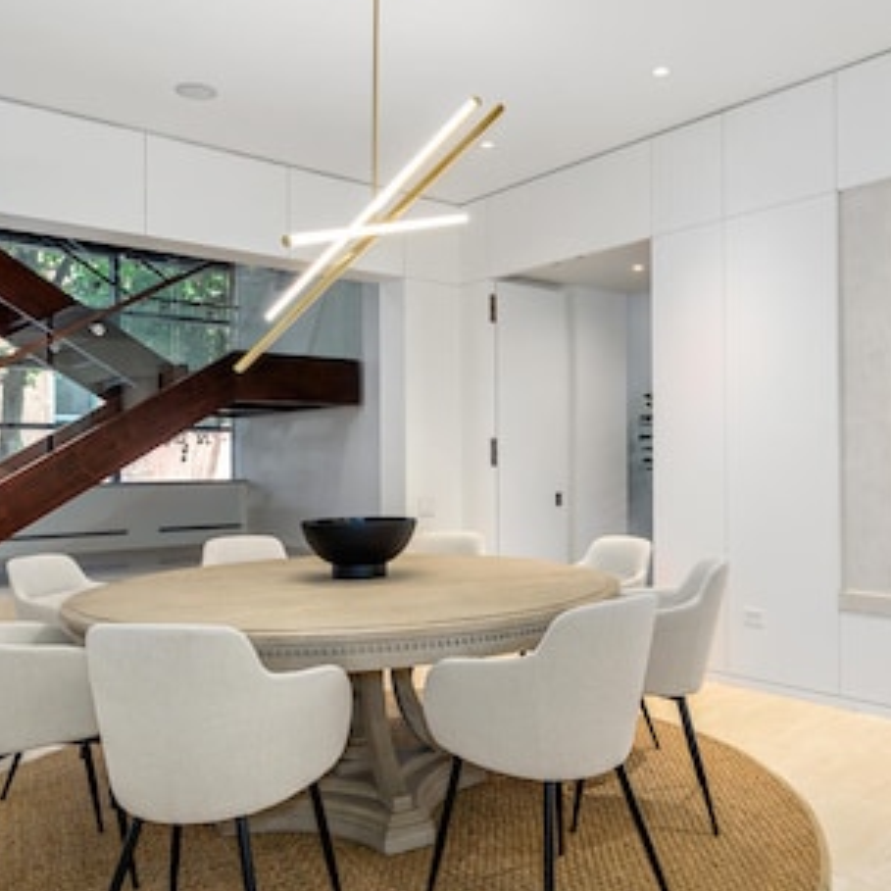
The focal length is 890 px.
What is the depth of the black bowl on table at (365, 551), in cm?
309.6
